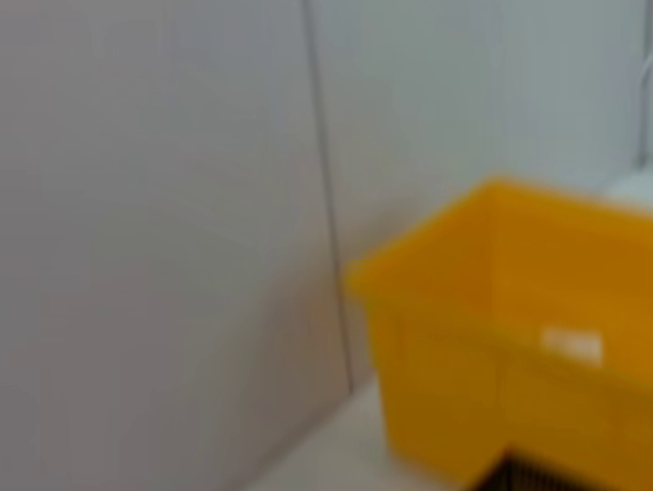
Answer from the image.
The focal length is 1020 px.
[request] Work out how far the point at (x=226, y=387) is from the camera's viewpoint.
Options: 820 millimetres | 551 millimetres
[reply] 551 millimetres
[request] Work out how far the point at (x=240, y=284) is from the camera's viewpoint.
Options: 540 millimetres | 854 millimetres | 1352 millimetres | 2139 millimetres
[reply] 540 millimetres
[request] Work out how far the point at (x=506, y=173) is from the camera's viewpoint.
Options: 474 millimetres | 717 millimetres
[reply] 717 millimetres
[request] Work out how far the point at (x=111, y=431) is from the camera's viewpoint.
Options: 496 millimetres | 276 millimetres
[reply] 496 millimetres
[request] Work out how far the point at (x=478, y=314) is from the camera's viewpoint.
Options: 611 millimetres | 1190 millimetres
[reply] 611 millimetres
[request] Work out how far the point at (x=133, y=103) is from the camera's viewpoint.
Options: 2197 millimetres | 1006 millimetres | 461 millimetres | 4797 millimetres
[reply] 461 millimetres
